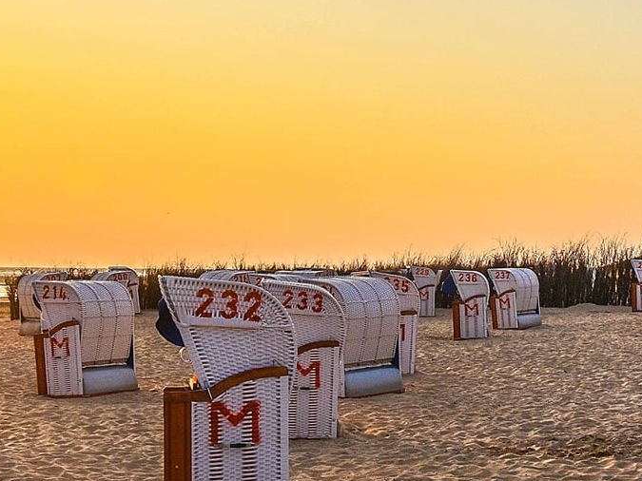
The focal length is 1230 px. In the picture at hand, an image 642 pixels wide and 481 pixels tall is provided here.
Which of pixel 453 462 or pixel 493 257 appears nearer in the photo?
pixel 453 462

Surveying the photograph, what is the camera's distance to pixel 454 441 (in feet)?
34.8

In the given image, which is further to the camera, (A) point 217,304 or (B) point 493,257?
(B) point 493,257

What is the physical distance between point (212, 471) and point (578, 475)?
2794 mm

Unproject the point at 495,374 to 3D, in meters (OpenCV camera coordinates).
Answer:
(2.38, 1.83, 16.61)

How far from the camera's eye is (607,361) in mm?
17640

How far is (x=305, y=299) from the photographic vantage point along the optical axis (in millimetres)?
11295

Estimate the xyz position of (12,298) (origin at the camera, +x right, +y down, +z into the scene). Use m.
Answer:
(-8.41, 1.66, 35.56)

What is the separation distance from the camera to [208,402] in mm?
7258

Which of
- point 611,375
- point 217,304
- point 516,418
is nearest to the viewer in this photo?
point 217,304

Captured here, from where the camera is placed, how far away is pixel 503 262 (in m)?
37.8

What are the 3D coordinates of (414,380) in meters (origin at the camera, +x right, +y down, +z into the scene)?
(1.21, 1.82, 15.86)

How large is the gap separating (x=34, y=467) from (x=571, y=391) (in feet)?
21.8

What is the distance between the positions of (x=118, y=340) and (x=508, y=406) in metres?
5.13

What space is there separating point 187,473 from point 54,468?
3.09m

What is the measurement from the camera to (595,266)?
3674 cm

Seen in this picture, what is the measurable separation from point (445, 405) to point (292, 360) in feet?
19.5

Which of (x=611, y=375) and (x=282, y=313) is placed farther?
(x=611, y=375)

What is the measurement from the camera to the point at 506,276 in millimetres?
26147

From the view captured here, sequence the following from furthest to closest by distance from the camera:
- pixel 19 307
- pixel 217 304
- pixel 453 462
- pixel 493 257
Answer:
pixel 493 257 → pixel 19 307 → pixel 453 462 → pixel 217 304

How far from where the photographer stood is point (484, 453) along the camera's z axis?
9795 mm

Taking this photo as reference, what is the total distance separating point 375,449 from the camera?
10.3 m

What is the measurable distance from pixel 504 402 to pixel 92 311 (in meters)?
5.16
